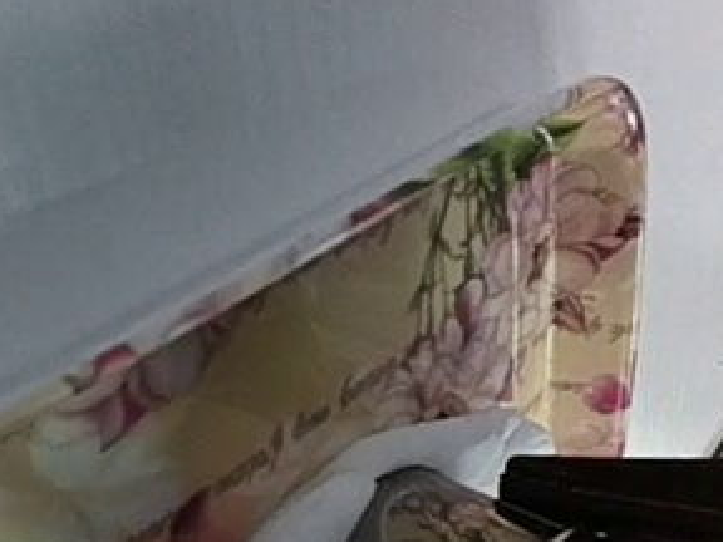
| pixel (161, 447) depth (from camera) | 0.096 metres |
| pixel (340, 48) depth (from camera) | 0.106 metres |
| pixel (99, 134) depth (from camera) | 0.082 metres |
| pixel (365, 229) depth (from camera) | 0.114 metres |
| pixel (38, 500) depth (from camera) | 0.084 metres |
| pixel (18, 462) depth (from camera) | 0.081 metres |
